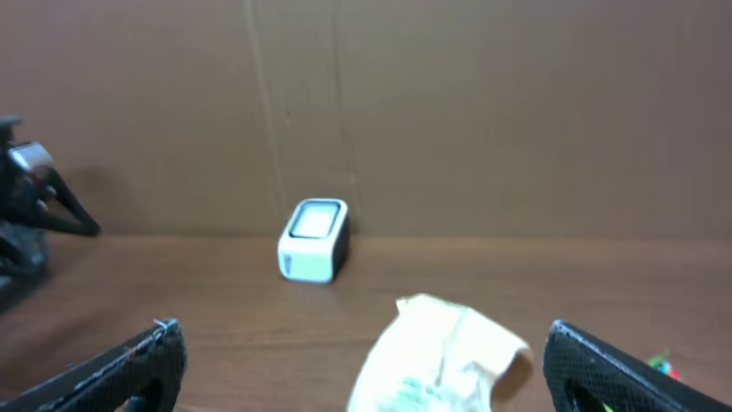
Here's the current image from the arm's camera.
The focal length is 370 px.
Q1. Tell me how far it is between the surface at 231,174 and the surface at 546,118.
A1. 55.2 cm

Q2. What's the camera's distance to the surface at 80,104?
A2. 73.1 cm

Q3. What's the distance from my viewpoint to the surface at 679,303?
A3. 43.6 cm

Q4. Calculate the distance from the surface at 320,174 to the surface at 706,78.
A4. 57.1 cm

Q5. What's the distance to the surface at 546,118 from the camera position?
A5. 54.9 cm

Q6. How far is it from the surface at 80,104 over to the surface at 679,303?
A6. 103.2 cm

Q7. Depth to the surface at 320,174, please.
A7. 66.8 cm

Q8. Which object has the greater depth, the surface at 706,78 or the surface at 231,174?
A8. the surface at 231,174

